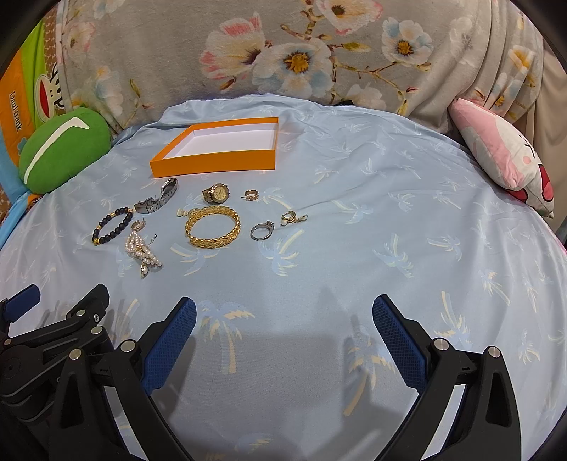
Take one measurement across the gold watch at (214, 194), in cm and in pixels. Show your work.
Actual size ≈ 3.2 cm
Endpoints: (203, 197), (229, 190)
Size in pixels = √((229 − 203)² + (197 − 190)²) = 27 px
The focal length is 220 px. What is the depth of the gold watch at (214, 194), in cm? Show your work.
Distance from the camera = focal length × actual size ÷ size in pixels = 220 × 3.2 ÷ 27 = 26.1 cm
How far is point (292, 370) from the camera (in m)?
0.120
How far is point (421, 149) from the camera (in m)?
0.428
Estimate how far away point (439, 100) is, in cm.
44.5
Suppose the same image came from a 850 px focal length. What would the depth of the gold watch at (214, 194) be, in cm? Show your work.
Distance from the camera = focal length × actual size ÷ size in pixels = 850 × 3.2 ÷ 27 = 100.7 cm
